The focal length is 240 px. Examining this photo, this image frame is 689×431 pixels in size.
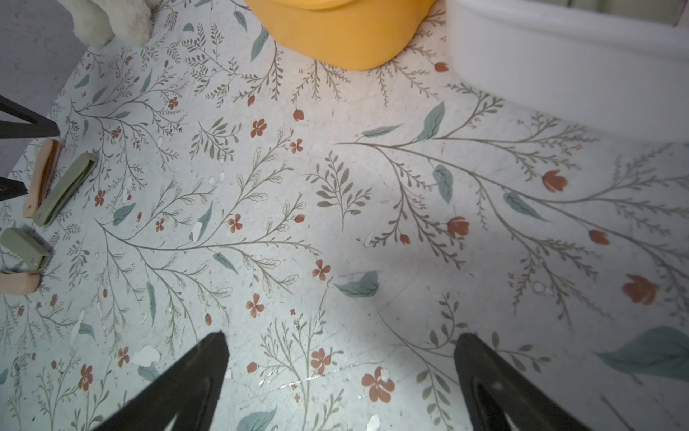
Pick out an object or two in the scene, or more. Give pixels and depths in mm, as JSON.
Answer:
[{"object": "white box", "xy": [559, 56], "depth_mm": 97}]

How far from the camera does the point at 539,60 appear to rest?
0.10 m

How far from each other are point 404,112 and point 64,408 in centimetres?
36.6

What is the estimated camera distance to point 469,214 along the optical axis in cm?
14.0

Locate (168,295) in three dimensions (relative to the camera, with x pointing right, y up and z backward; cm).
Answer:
(-14.5, -6.6, -20.1)

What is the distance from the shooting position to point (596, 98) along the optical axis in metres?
0.11

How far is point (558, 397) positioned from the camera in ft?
0.36

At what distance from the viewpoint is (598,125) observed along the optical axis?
0.399 feet

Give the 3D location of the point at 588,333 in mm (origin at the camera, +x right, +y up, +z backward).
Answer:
(115, -53, -112)

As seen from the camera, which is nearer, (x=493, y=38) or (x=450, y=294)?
(x=493, y=38)

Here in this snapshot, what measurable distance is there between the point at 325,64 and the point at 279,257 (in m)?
0.15

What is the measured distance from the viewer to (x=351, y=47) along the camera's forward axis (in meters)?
0.16

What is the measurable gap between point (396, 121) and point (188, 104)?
0.22 metres

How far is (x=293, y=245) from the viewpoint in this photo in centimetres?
17.4

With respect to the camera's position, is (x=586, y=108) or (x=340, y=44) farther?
(x=340, y=44)

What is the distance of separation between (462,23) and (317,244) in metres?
0.14

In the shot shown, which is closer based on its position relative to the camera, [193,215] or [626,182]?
[626,182]

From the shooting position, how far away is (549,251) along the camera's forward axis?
0.12 metres
